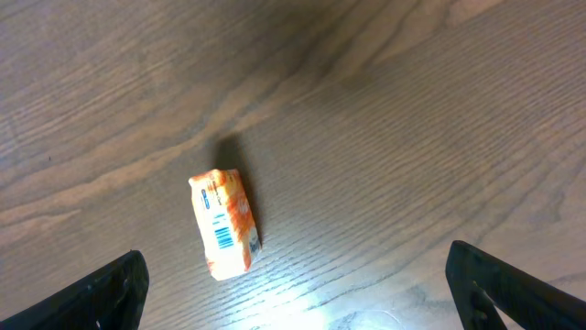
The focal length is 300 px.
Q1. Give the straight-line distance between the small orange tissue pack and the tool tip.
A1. Approx. 11.9 cm

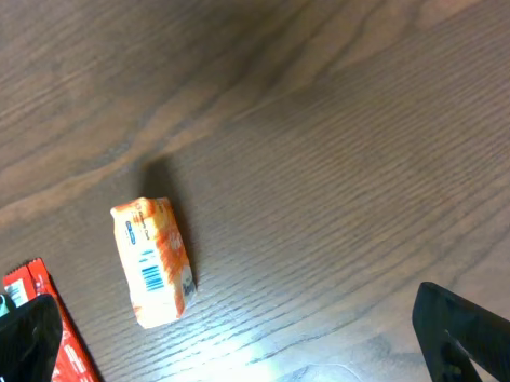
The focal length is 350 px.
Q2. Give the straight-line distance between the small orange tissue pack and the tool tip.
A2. Approx. 11.7 cm

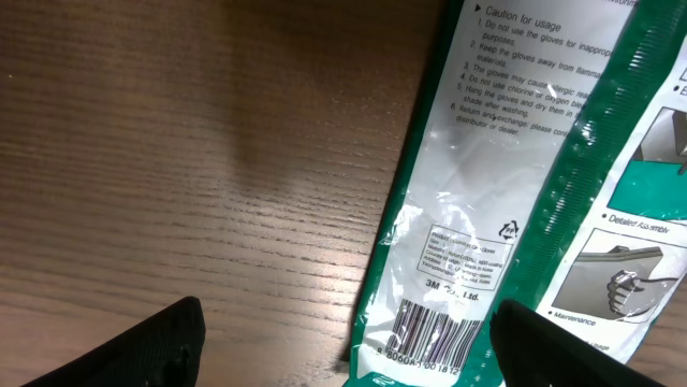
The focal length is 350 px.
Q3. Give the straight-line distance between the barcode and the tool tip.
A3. Approx. 7.5 cm

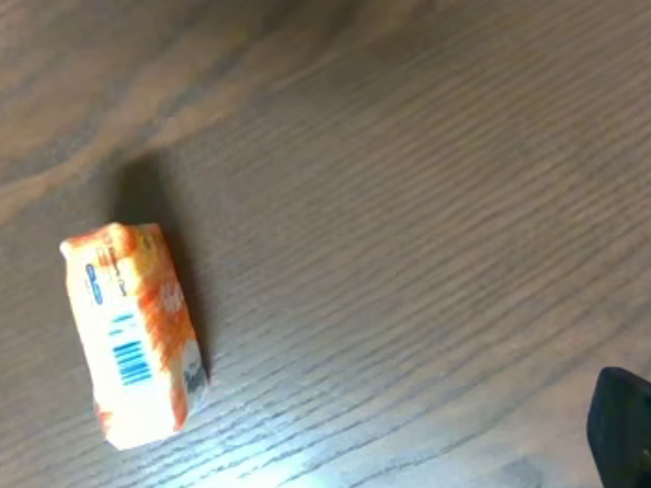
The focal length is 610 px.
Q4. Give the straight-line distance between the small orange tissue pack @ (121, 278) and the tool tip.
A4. Approx. 12.3 cm

